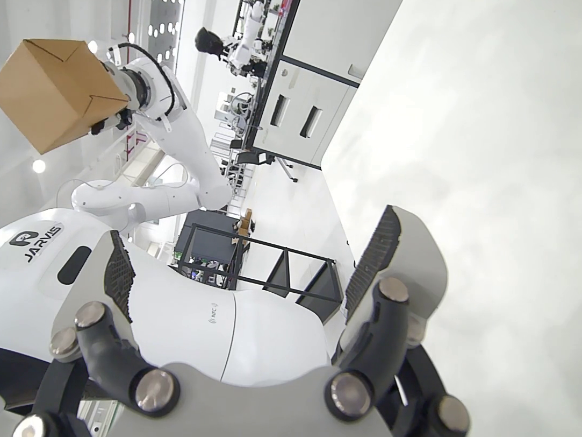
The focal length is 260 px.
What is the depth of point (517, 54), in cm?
27.1
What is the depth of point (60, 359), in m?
0.069
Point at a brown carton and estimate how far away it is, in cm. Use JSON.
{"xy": [52, 88], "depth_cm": 22.4}
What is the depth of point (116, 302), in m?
0.088
